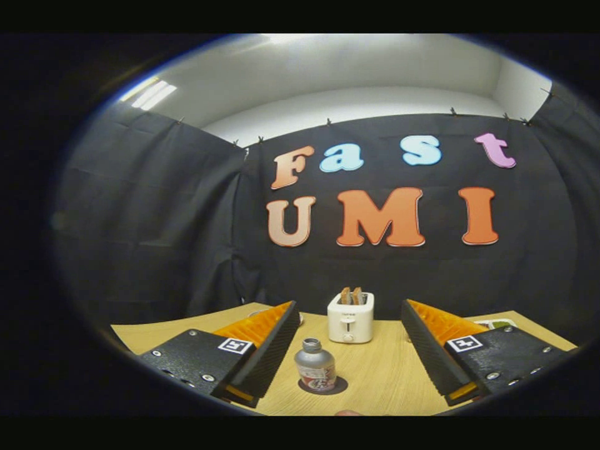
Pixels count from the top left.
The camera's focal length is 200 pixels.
[request] How far is the bottle at pixel (315, 367) from me, looking through this camera?
(a) 996 millimetres
(b) 235 millimetres
(c) 615 millimetres
(d) 380 millimetres
[reply] (b)
[request] depth from camera for the white toaster at pixel (350, 320)
(a) 242 millimetres
(b) 480 millimetres
[reply] (b)
[request] Who's closer to the camera, the pale wooden table at pixel (375, 375) or point (413, 117)?
(a) point (413, 117)
(b) the pale wooden table at pixel (375, 375)
[reply] (b)
[request] For this image, is point (270, 303) less than 2200 millimetres away from the camera?
(a) Yes
(b) No
[reply] (a)
